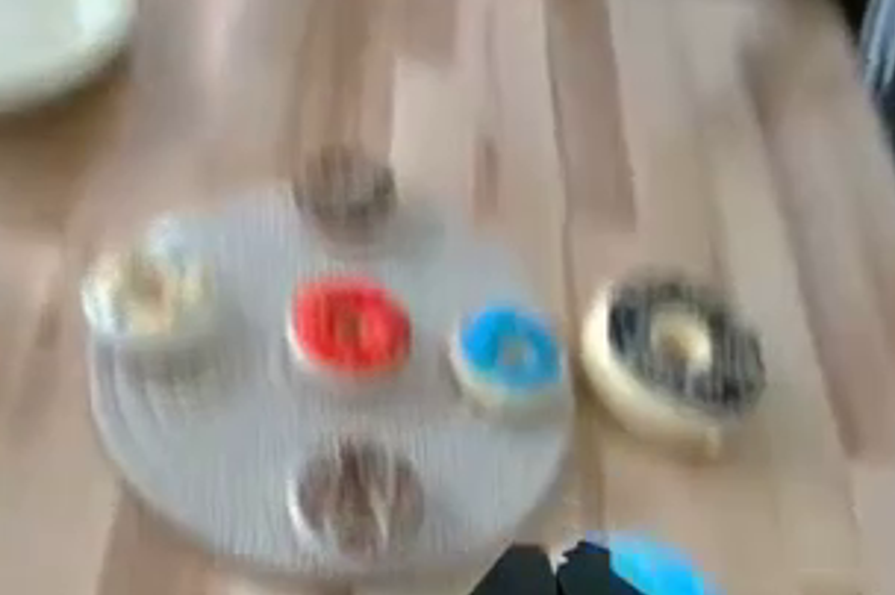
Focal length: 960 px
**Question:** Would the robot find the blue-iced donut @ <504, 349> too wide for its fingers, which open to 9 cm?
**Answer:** Nope.

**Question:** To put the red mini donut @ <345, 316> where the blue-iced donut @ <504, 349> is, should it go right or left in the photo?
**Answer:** Right.

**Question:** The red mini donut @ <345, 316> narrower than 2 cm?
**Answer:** Nope.

